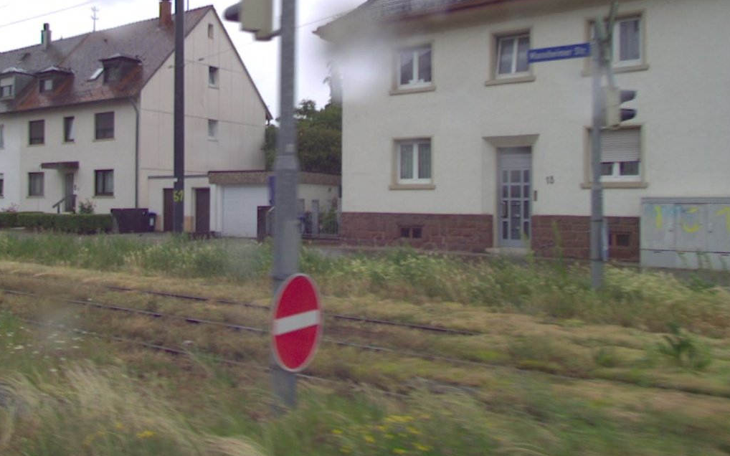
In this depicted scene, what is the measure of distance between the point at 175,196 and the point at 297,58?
2870 centimetres

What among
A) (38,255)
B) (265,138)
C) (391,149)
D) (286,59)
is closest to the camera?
(286,59)

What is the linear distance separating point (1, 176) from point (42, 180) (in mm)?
3869

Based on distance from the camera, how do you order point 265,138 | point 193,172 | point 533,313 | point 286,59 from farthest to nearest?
1. point 265,138
2. point 193,172
3. point 533,313
4. point 286,59

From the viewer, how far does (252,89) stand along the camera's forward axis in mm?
39491

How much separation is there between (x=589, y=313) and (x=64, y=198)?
3141 cm

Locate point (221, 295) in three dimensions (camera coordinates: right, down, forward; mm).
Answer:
(-2251, 1036, 11096)

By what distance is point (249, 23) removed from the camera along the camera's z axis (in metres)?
4.52

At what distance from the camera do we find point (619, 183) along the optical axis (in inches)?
744

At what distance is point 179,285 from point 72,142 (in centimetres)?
2620

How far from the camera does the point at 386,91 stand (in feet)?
72.5

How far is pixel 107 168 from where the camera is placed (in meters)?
33.5

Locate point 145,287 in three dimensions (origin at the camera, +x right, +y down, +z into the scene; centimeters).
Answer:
(-379, 102, 1203)

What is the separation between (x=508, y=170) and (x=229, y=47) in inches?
856

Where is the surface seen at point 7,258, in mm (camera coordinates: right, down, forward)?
(-9067, 806, 17090)

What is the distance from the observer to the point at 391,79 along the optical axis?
22.0 m

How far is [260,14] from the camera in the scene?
178 inches

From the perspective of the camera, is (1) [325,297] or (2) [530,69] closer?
(1) [325,297]

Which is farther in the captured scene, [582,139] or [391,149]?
[391,149]

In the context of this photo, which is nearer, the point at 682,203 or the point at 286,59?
the point at 286,59

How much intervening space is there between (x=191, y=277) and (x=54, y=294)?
3058 millimetres

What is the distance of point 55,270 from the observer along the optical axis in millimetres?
14108

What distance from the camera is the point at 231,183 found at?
28037 millimetres
